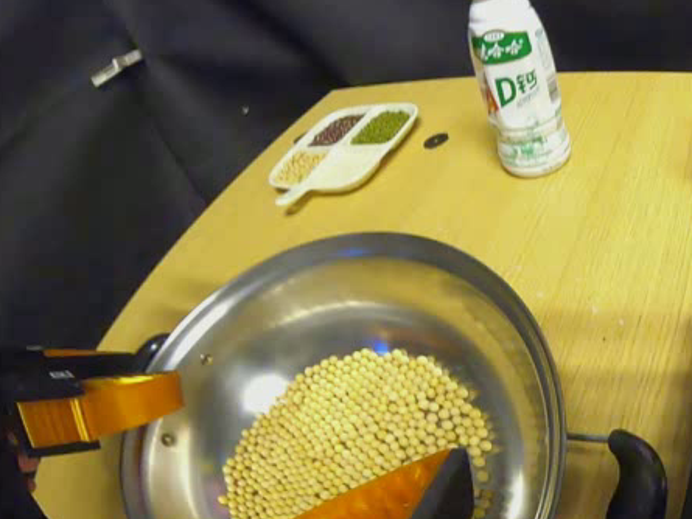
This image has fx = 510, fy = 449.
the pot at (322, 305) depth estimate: 13.3 in
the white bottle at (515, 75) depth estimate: 13.7 in
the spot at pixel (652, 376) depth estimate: 9.4 in
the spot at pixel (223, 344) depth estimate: 13.5 in
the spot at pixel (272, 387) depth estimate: 13.2 in
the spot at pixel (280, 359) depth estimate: 13.4 in
